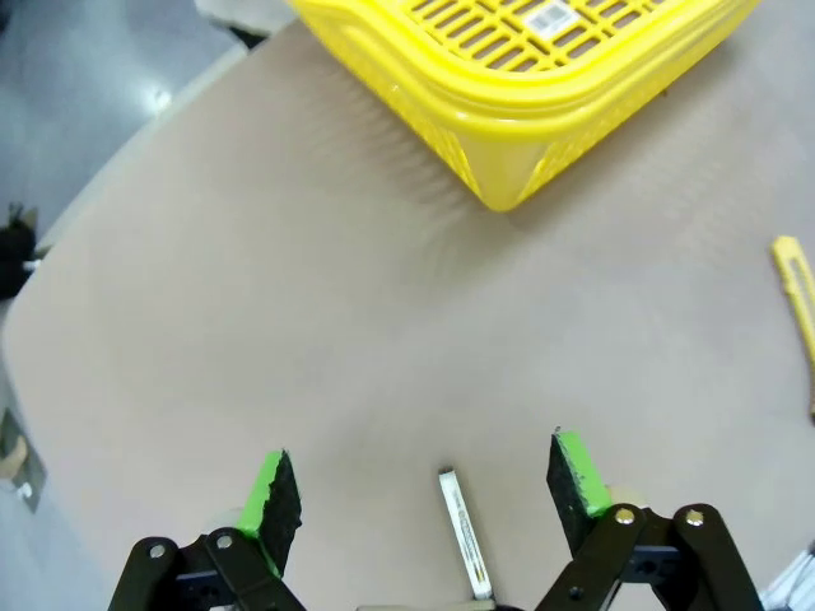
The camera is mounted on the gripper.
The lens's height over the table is 28 cm.
